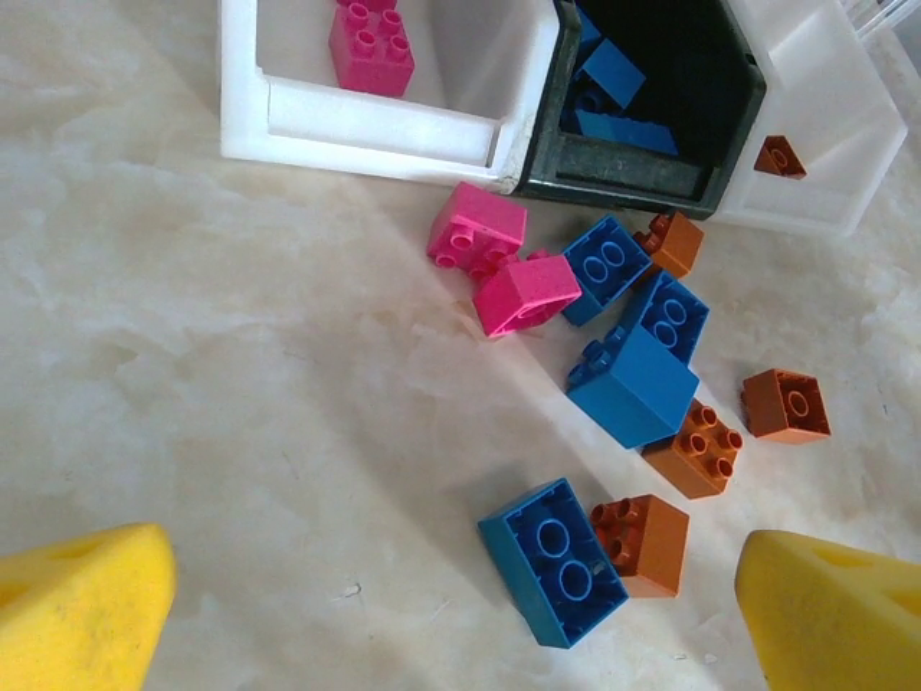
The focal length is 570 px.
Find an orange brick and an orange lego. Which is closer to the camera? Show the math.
Orange brick: at (782, 402), depth ≈ 27.3 cm
Orange lego: at (641, 531), depth ≈ 20.5 cm
Comparison: 20.5 < 27.3
Closer: orange lego
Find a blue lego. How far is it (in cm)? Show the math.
Location: (564, 583)
Endpoints: (518, 498), (588, 630)
Span in the image = √((588 − 518)² + (630 − 498)²) = 149 px
Physical span ≈ 5.0 cm
Distance = focal length × physical span / span in the image = 570 × 5.0 / 149 = 19.1 cm
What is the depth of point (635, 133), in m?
0.288
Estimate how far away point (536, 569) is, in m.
0.201
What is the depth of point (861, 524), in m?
0.297
